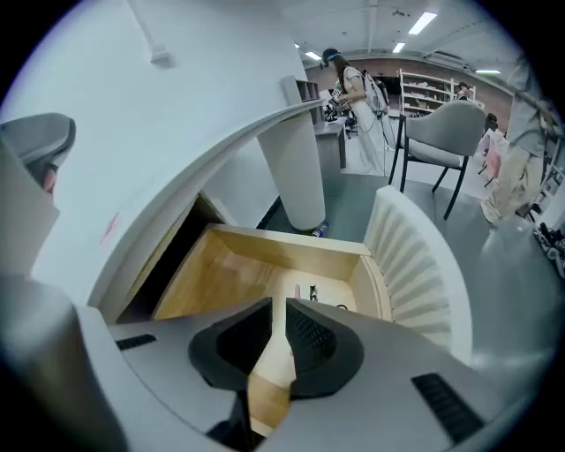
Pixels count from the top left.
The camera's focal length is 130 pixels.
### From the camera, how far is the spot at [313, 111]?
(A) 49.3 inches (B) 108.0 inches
A

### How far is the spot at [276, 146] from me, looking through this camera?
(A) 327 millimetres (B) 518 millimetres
B

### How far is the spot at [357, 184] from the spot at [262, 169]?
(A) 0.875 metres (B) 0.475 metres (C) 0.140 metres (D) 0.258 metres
A

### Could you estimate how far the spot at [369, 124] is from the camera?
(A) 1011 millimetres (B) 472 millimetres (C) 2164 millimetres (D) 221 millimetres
A

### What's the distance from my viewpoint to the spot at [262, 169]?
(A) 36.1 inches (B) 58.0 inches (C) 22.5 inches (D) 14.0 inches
A

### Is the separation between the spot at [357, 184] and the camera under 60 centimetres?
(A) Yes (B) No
B

